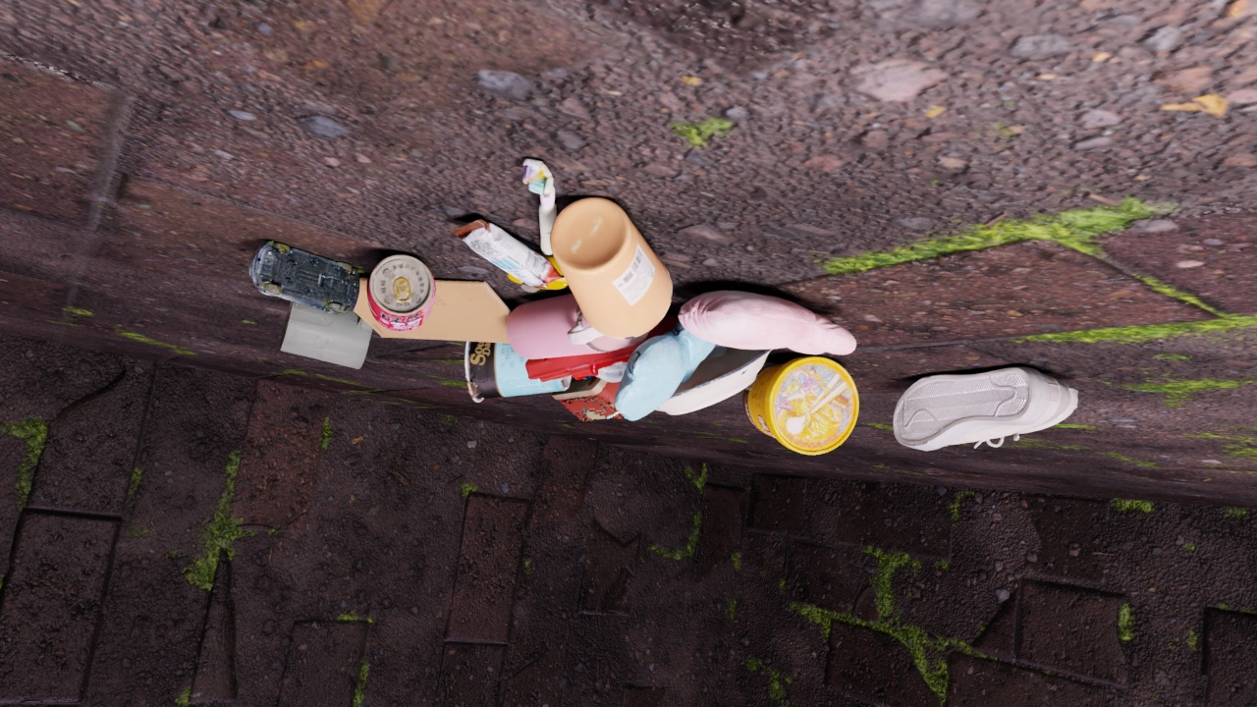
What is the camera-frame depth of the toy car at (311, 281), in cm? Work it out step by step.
Edge pixels: (250, 262), (358, 292)
Real size across the view ≈ 11.7 cm
Size in the image = sqrt((358 - 250)^2 + (292 - 262)^2) = 112 px
Focal length ≈ 900 px
Depth = focal length * real size / size in the image = 900 * 11.7 / 112 = 94.0 cm
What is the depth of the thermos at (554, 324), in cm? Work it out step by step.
Edge pixels: (510, 344), (645, 332)
Real size across the view ≈ 14.0 cm
Size in the image = sqrt((645 - 510)^2 + (344 - 332)^2) = 136 px
Depth = focal length * real size / size in the image = 900 * 14.0 / 136 = 92.6 cm
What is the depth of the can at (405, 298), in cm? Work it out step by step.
Edge pixels: (401, 254), (401, 332)
Real size across the view ≈ 7.8 cm
Size in the image = 332 - 254 = 78 px
Depth = focal length * real size / size in the image = 900 * 7.8 / 78 = 90.0 cm
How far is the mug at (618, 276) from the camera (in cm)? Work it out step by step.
Edge pixels: (578, 199), (642, 334)
Real size across the view ≈ 11.3 cm
Size in the image = sqrt((642 - 578)^2 + (334 - 199)^2) = 149 px
Depth = focal length * real size / size in the image = 900 * 11.3 / 149 = 68.3 cm
